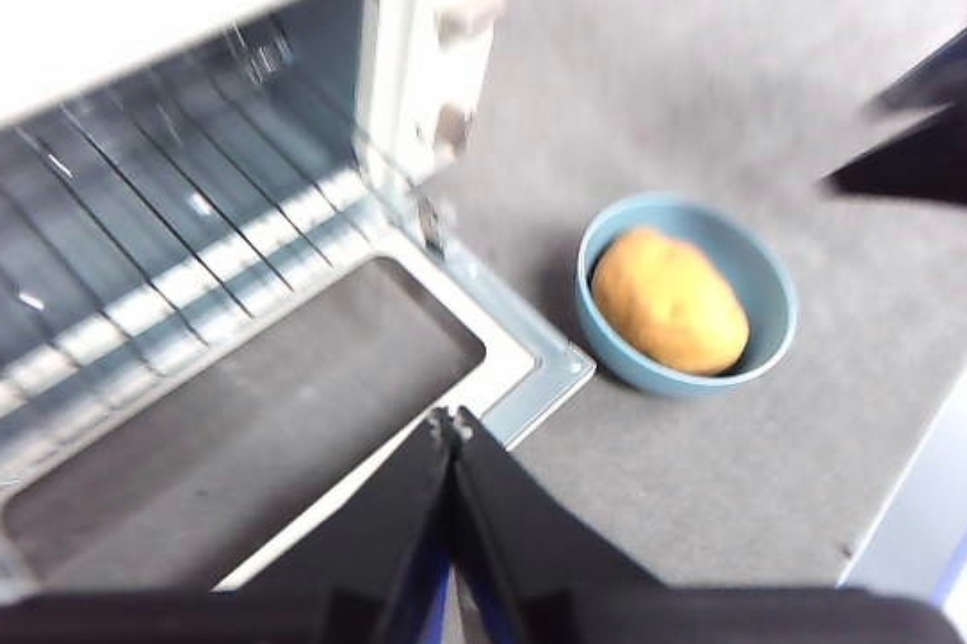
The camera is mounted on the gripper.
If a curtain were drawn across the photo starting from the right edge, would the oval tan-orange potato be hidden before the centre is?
yes
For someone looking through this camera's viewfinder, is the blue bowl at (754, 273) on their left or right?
right
